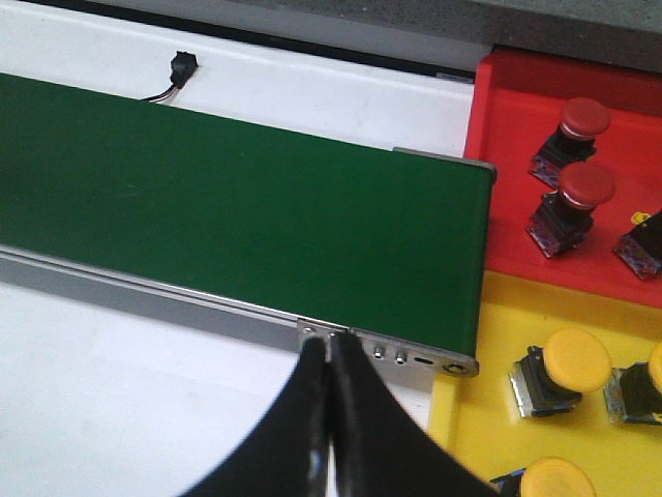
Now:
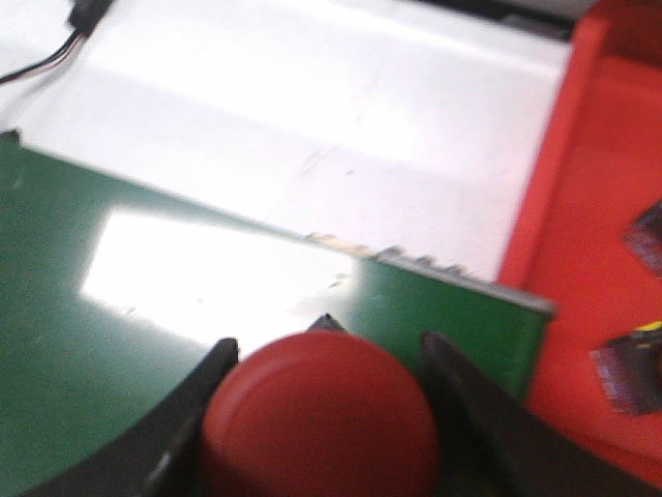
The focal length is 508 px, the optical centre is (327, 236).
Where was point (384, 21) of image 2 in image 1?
[367, 76]
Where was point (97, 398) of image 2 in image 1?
[236, 222]
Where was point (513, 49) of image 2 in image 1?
[445, 87]
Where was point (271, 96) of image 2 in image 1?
[303, 114]
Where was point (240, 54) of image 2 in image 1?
[281, 94]
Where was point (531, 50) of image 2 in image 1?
[455, 88]
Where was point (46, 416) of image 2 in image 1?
[205, 233]
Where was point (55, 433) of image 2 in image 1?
[212, 240]
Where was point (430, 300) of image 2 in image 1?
[422, 167]
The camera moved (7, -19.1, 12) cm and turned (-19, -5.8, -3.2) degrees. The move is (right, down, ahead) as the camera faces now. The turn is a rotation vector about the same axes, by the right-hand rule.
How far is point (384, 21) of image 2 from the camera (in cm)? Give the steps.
Match in image 1: (367, 76)
Lens distortion: small
With the camera's turn undone = (367, 76) rotated by (19, 5.8, 3.2) degrees = (448, -140)
Parallax in y = -140 - 21 = -161 px
Pixels from centre = -140 - 236 = -376 px
Depth = (focal length * move down - pixels from centre * move ahead) / parallax = (508 * (-19.1) - (-376) * 12) / (-161) = (-9702.8 - (-4512)) / (-161) = -5190.8 / (-161) = 32.2 cm
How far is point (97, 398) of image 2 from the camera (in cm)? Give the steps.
Match in image 1: (236, 222)
Lens distortion: small
With the camera's turn undone = (236, 222) rotated by (19, 5.8, 3.2) degrees = (290, 43)
Parallax in y = 43 - 398 = -355 px
Pixels from centre = 43 - 236 = -193 px
Depth = (focal length * move down - pixels from centre * move ahead) / parallax = (508 * (-19.1) - (-193) * 12) / (-355) = (-9702.8 - (-2316)) / (-355) = -7386.8 / (-355) = 20.8 cm
